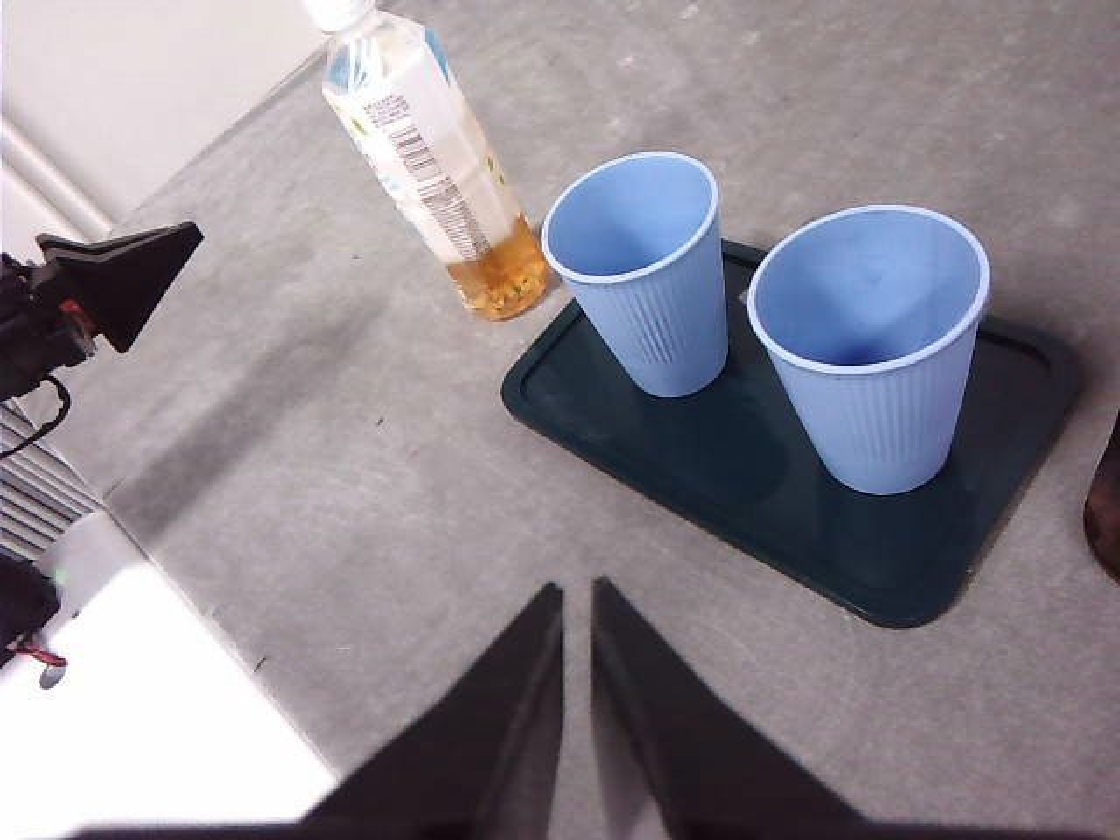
Q: Suppose the camera sits at the origin with axes x right, y down, z forward. Where, in centimeters, is the blue cup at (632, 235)?
A: (3.0, -9.4, 40.6)
